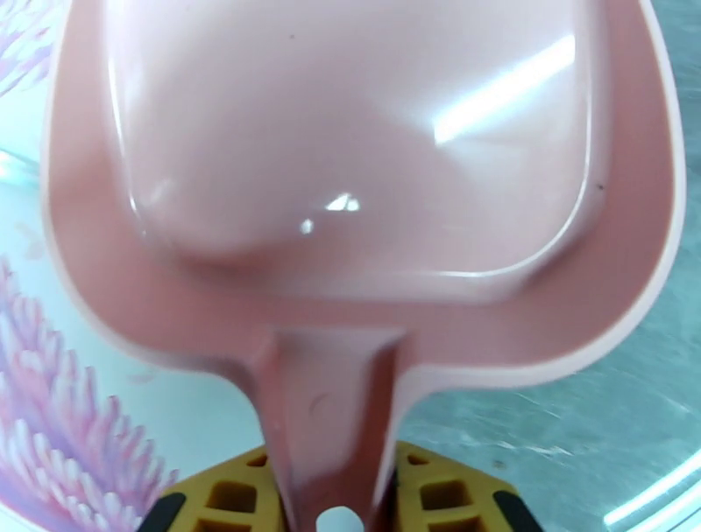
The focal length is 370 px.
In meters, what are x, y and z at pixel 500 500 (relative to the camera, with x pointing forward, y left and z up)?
(0.061, -0.034, -0.048)

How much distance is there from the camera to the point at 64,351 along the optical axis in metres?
0.34

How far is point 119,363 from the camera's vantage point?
393mm

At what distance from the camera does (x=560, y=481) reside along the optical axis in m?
0.34

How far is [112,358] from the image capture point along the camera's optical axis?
0.39m

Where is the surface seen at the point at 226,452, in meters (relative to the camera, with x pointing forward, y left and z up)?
(0.440, 0.156, -0.242)

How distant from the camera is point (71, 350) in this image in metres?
0.35

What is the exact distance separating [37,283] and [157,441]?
25.4 cm

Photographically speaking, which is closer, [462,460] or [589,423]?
[589,423]

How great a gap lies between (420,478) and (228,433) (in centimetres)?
46.6

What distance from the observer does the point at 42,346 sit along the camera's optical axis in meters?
0.32

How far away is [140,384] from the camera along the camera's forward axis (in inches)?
15.78

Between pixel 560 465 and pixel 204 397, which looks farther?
pixel 204 397

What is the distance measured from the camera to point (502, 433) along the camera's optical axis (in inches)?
16.17

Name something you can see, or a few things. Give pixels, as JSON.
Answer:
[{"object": "pink dustpan", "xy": [350, 176]}]

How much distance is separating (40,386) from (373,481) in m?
0.43

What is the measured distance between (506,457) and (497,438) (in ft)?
0.10

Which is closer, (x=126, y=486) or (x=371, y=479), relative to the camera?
(x=371, y=479)
